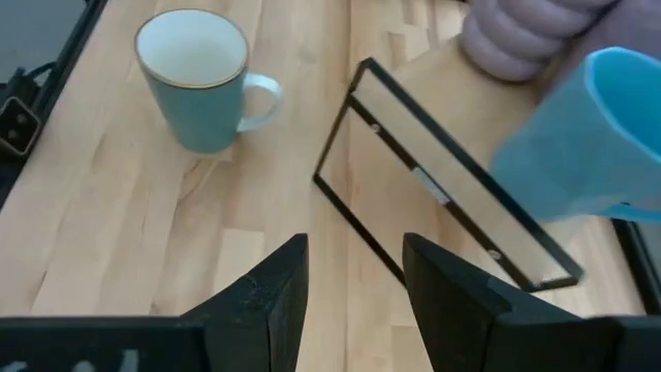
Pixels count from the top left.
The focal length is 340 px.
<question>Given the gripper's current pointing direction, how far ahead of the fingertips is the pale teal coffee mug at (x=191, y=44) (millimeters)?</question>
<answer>Around 224 millimeters</answer>
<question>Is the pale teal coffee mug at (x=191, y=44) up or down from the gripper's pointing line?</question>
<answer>Up</answer>
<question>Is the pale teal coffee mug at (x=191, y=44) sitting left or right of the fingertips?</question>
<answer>Left</answer>
